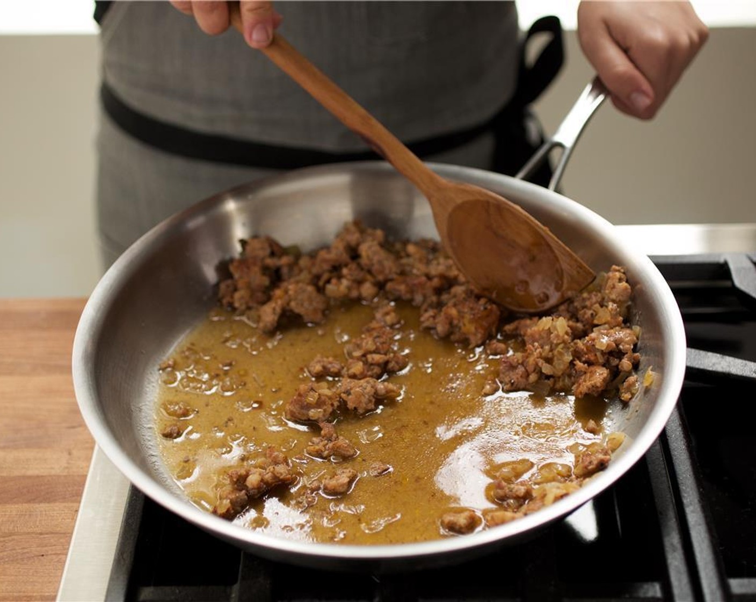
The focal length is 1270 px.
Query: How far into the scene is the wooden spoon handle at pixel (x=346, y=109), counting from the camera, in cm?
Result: 68.8
